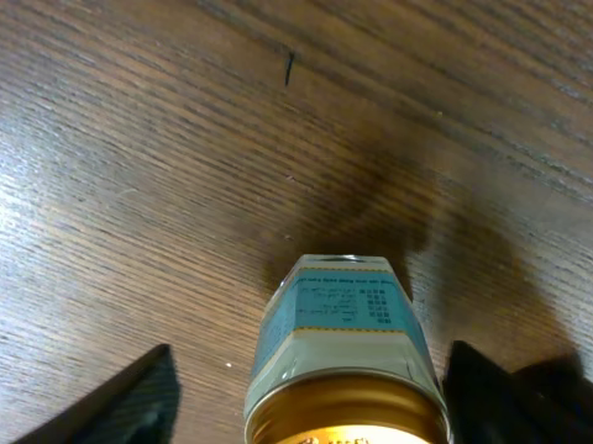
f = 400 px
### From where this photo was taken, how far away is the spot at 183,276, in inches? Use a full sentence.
The image puts the spot at 183,276 at a depth of 4.6in.

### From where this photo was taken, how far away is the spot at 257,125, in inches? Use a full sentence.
The image puts the spot at 257,125 at a depth of 3.7in.

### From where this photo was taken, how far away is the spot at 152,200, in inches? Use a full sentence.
The image puts the spot at 152,200 at a depth of 4.1in.

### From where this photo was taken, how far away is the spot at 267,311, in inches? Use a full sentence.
The image puts the spot at 267,311 at a depth of 4.2in.

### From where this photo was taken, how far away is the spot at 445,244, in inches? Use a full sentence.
The image puts the spot at 445,244 at a depth of 4.1in.

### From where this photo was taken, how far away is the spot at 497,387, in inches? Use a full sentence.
The image puts the spot at 497,387 at a depth of 2.7in.

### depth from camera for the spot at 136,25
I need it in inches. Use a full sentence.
The spot at 136,25 lies at roughly 3.4in from the camera.

